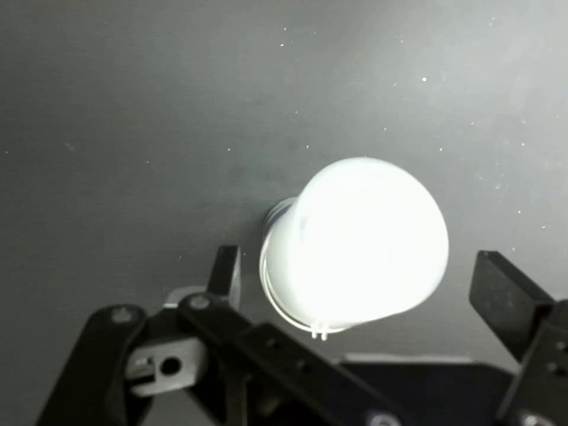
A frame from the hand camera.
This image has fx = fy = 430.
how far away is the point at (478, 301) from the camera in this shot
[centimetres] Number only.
15.7
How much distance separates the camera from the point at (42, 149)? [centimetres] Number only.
35.4
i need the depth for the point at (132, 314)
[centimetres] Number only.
10.7
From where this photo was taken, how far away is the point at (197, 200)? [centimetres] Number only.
36.3
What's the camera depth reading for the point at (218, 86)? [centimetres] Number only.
35.7
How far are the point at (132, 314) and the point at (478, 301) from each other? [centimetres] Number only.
11.9
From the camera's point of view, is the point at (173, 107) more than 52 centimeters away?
no
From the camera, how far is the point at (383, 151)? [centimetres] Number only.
36.8
